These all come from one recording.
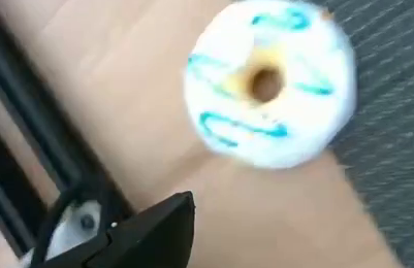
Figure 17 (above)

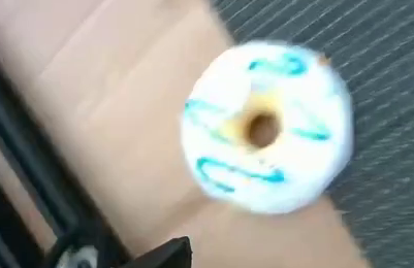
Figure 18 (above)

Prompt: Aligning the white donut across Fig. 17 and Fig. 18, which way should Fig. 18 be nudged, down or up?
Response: Up

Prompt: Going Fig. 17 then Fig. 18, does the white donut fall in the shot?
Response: Yes

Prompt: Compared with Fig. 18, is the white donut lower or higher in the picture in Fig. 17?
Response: Higher

